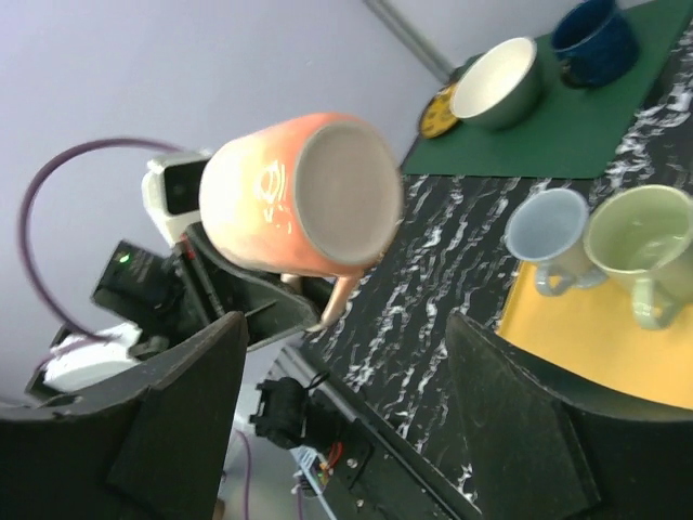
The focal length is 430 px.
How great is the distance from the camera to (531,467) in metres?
0.078

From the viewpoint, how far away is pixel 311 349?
33.96 inches

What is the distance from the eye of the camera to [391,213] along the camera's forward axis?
0.743ft

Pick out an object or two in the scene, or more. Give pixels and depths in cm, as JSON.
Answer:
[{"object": "green mug", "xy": [639, 250], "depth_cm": 42.5}, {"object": "light blue mug", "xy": [547, 233], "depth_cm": 47.0}]

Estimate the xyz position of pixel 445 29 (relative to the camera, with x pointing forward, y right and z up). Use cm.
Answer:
(87.7, 19.8, 49.0)

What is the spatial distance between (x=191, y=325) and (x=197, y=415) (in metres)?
0.285

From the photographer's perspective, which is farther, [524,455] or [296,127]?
[296,127]

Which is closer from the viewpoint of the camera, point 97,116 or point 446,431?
point 446,431

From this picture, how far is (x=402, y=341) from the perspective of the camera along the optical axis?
0.664 m

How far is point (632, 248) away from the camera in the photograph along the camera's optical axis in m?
0.424

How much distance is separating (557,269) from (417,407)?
27.2 cm

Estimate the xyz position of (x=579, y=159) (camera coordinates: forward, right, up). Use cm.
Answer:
(56.2, 30.6, 14.0)

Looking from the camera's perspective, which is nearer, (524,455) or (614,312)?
(524,455)

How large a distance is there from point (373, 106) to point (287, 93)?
0.195 meters

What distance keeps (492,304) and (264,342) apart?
1.218 feet

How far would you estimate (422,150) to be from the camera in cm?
89.4

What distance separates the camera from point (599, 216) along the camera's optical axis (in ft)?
1.315

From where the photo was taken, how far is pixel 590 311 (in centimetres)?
45.3
